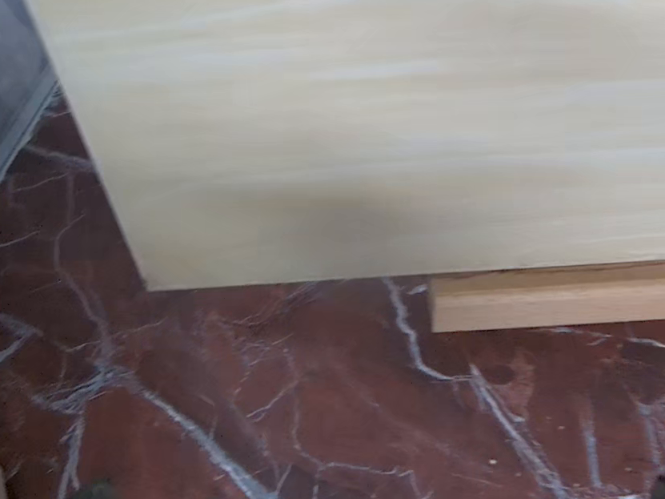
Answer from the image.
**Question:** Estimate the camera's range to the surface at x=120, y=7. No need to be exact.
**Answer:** 17 cm.

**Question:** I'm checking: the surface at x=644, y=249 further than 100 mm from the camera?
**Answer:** Yes.

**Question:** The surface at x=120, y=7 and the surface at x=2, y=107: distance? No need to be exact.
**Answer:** 29 cm.

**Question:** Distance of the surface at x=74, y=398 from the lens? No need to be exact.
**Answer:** 29 cm.

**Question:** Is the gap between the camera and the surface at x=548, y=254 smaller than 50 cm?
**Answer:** Yes.

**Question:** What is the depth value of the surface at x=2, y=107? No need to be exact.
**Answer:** 40 cm.

